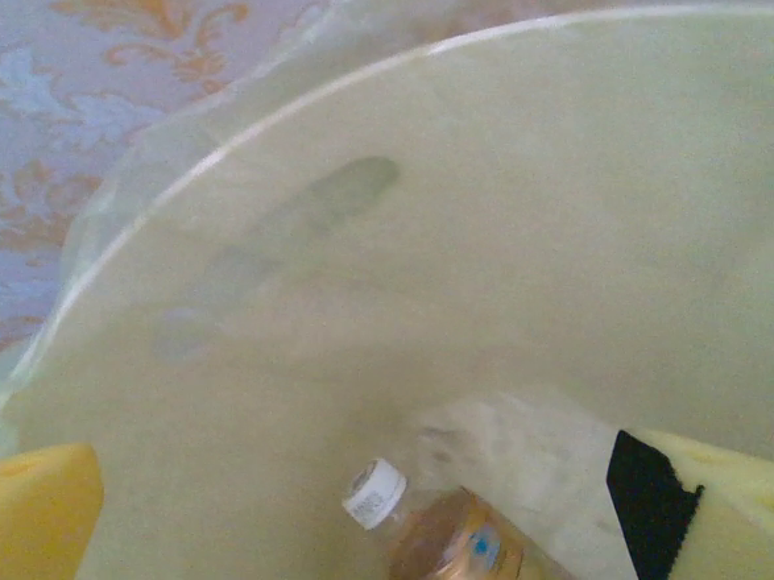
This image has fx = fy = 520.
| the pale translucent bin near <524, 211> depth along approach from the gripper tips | 9 cm. |
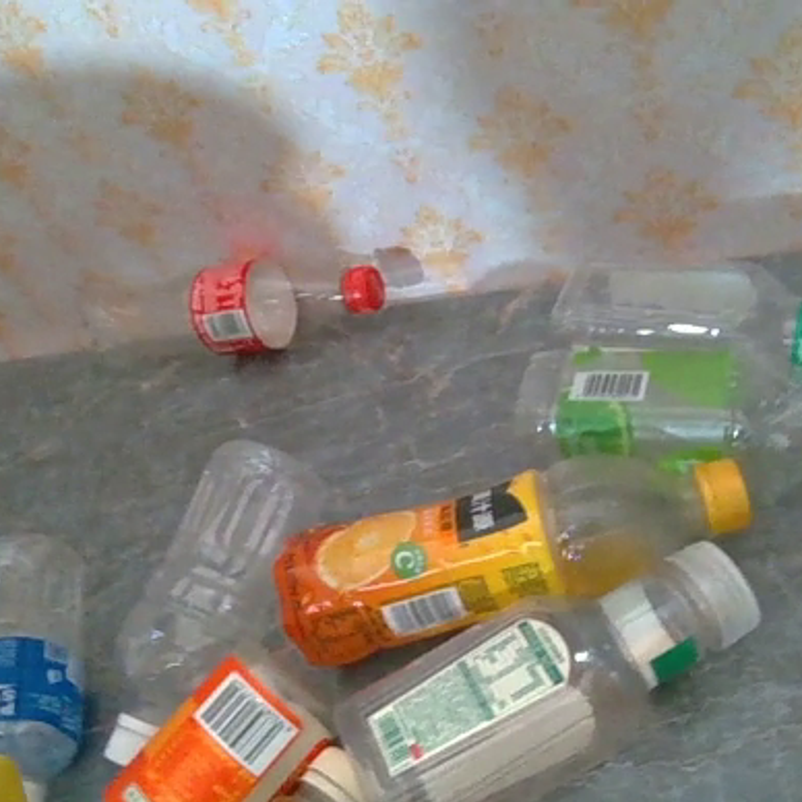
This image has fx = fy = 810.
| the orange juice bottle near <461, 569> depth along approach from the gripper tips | 22 cm. |
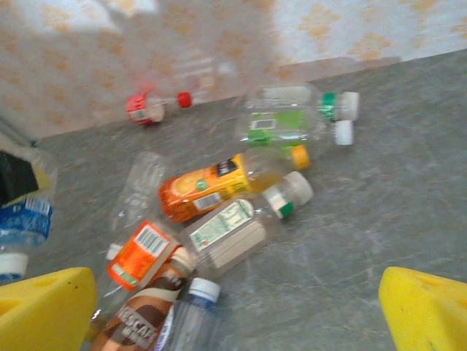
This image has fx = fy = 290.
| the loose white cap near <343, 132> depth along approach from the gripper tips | 28 cm. |
